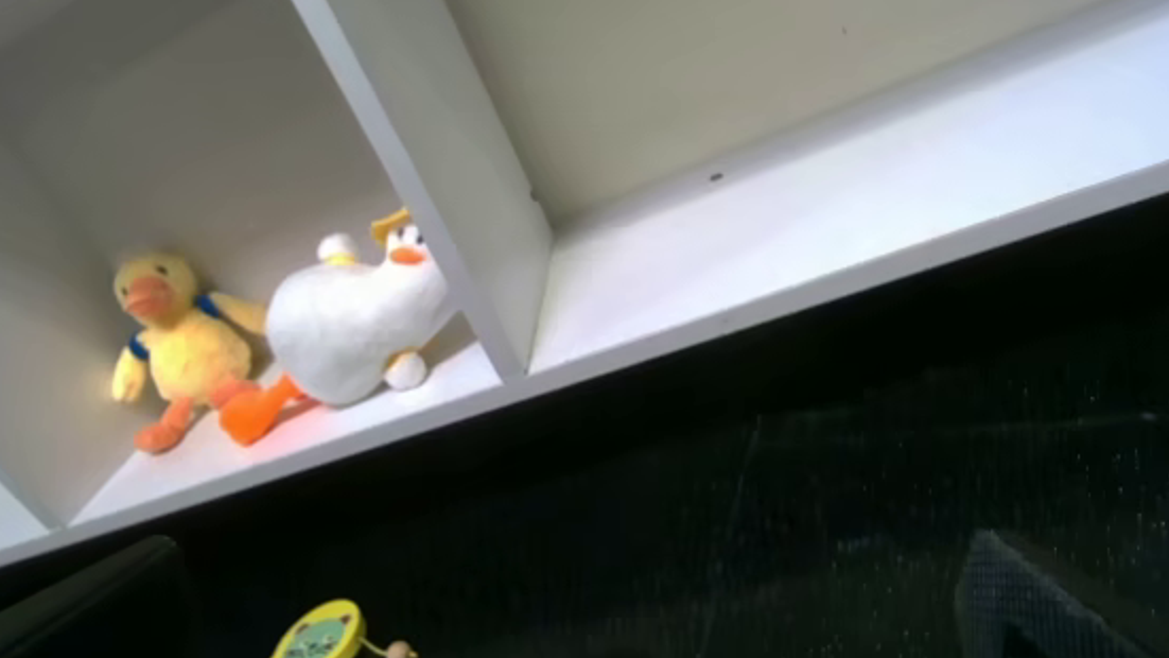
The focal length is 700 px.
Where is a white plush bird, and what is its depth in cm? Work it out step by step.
Position in the image: (357, 313)
Edges: (303, 271), (352, 402)
Span in pixels = √((352 - 303)² + (402 - 271)²) = 140 px
True span ≈ 7.4 cm
Distance from the camera = focal length × true span / span in pixels = 700 × 7.4 / 140 = 37.0 cm
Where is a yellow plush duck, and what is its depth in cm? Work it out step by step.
Position in the image: (187, 344)
Edges: (184, 430), (190, 269)
Span in pixels = √((190 - 184)² + (430 - 269)²) = 161 px
True span ≈ 11.1 cm
Distance from the camera = focal length × true span / span in pixels = 700 × 11.1 / 161 = 48.3 cm
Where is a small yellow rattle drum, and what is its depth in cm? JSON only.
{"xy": [323, 642], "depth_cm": 34.8}
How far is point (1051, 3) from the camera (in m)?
0.394
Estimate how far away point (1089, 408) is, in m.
0.281
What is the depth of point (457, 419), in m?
0.341
